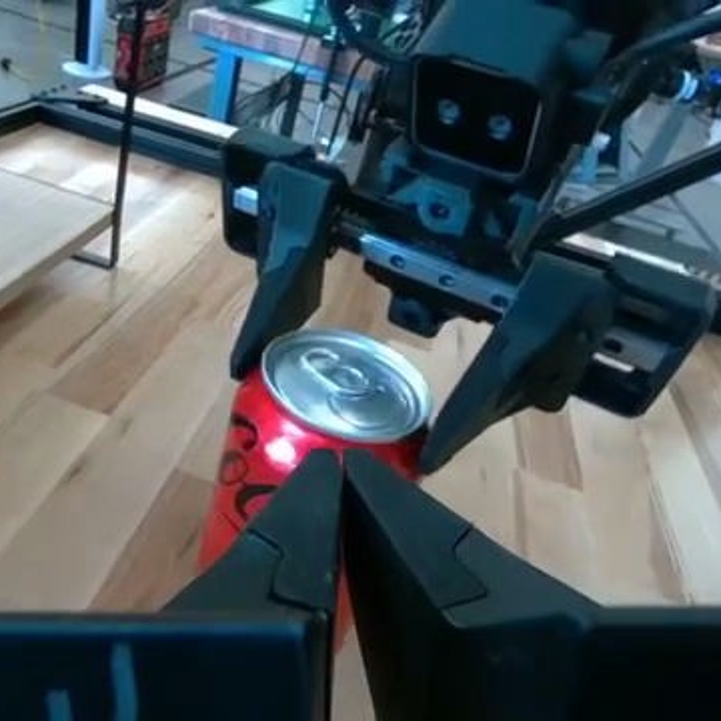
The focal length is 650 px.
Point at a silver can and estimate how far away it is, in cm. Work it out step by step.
Pixel: (343, 381)
Edges: (265, 350), (427, 420)
Span in the image = sqrt((427 - 265)^2 + (420 - 350)^2) = 176 px
Actual span: about 5.2 cm
Depth = focal length * actual span / span in the image = 650 * 5.2 / 176 = 19.2 cm
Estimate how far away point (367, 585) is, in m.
0.085
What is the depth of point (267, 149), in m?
0.245
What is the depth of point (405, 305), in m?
0.262
